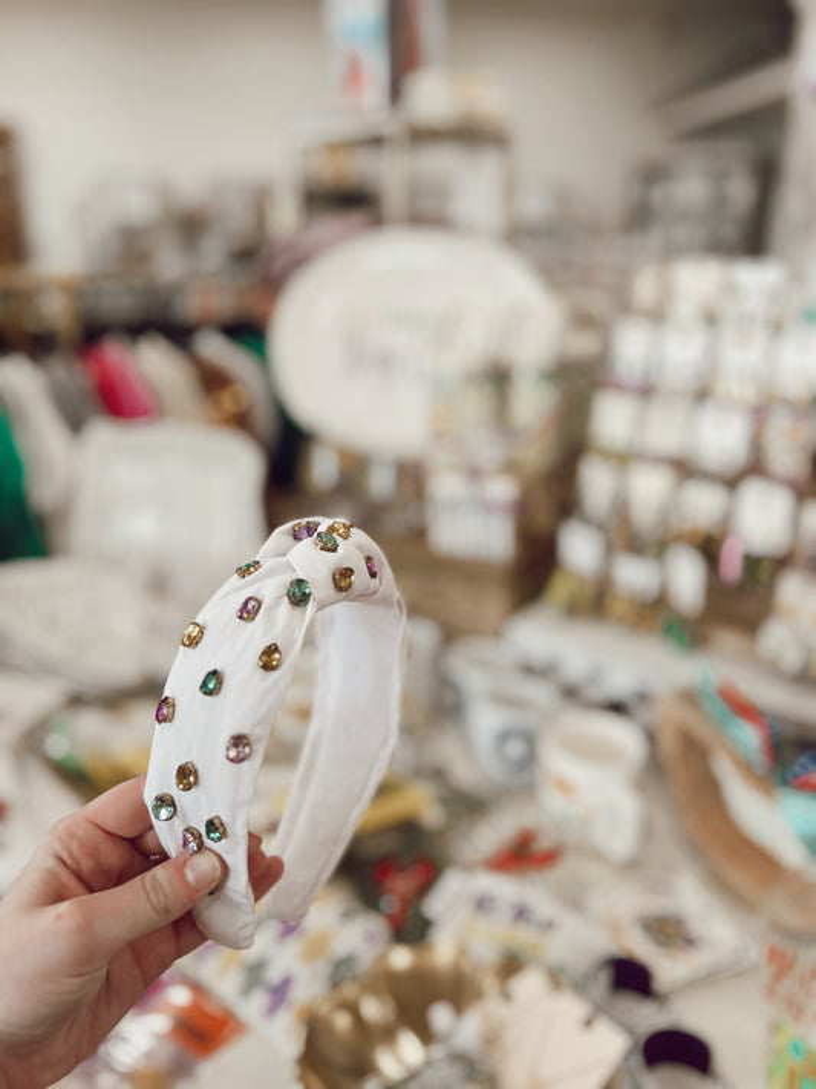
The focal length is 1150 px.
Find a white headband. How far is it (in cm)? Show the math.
Location: (251, 699)
Edge pixels: (215, 938), (337, 521)
Span in pixels = sqrt((337 - 215)^2 + (938 - 521)^2) = 434 px
Actual span: about 16.0 cm
Depth = focal length * actual span / span in pixels = 1150 * 16.0 / 434 = 42.4 cm
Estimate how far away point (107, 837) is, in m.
0.49
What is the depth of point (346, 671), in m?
0.50
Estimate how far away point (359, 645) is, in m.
0.50
